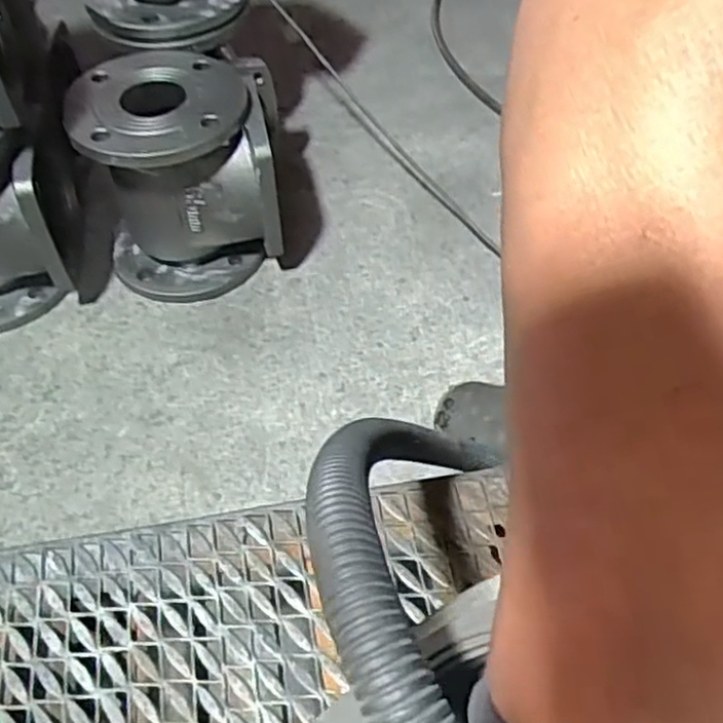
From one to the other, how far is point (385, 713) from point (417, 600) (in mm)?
256

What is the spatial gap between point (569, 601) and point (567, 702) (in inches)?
0.71

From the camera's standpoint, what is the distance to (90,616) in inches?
16.81

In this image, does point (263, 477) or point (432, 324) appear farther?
point (432, 324)

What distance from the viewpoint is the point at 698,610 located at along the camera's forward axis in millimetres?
134

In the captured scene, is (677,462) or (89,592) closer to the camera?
(677,462)

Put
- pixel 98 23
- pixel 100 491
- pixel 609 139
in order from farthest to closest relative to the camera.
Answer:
pixel 98 23 > pixel 100 491 > pixel 609 139

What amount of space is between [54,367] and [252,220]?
0.249 metres

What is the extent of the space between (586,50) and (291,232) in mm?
671

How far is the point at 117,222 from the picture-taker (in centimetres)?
89.1

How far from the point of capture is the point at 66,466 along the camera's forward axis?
0.700m

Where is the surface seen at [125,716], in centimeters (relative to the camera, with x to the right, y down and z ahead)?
(-12.3, 18.5, 39.6)

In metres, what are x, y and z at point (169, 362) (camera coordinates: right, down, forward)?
(-0.194, 0.001, 0.768)

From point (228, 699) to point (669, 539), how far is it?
12.73 inches

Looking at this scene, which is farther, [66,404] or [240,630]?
[66,404]

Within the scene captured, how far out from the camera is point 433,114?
0.953 m

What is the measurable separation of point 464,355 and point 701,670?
2.111ft

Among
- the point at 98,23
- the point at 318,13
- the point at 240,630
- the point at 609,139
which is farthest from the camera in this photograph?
the point at 318,13

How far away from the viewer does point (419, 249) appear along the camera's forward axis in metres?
0.849

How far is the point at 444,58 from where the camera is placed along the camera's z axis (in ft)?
3.294

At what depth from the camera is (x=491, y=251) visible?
847mm

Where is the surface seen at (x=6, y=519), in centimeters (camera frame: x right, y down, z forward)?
(-31.1, 13.8, 66.4)

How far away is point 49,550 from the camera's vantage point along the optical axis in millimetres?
449
